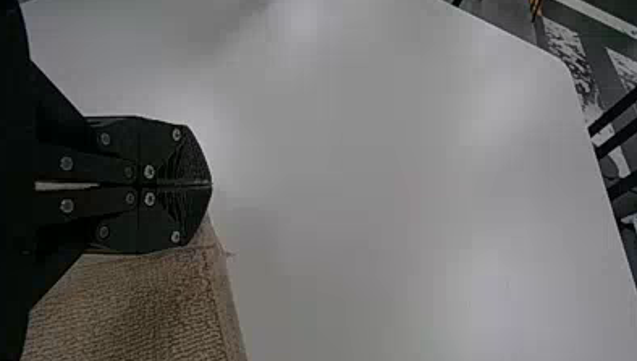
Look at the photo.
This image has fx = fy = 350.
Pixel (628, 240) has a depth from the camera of 166 centimetres.
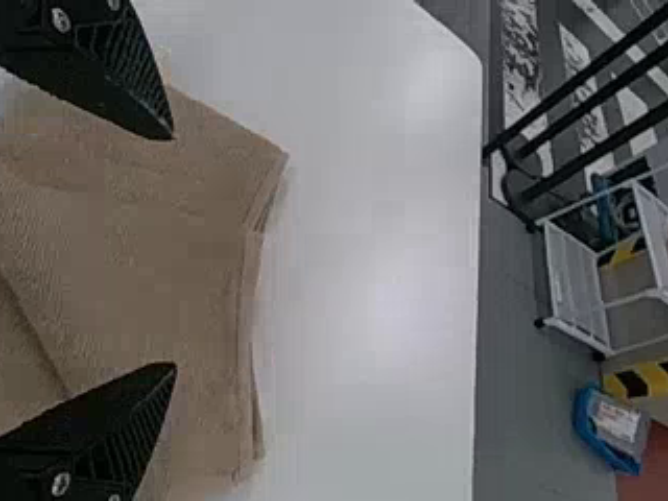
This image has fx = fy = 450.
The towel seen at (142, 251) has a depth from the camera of 28 centimetres.
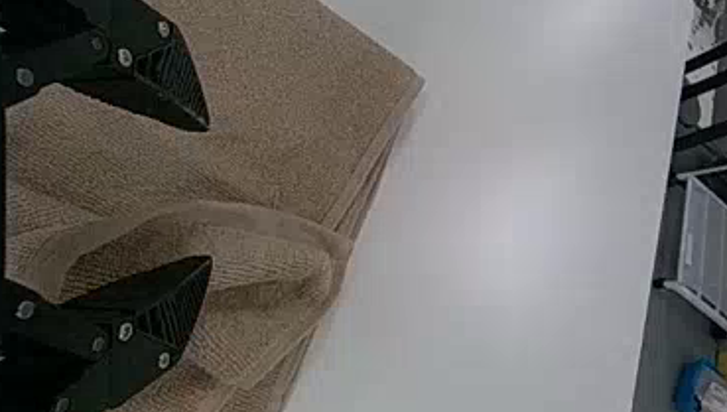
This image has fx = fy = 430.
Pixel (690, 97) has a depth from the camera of 206 centimetres.
